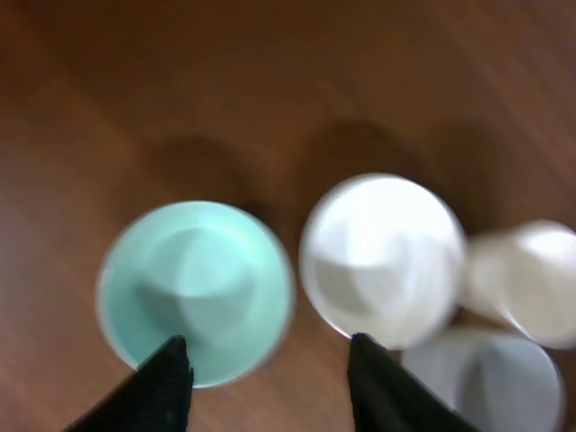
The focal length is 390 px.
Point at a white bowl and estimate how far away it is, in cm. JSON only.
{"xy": [383, 238], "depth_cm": 32.4}
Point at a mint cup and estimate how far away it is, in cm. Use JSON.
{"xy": [196, 281], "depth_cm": 29.6}
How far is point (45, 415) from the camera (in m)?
0.274
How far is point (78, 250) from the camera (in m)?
0.286
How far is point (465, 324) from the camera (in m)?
0.333
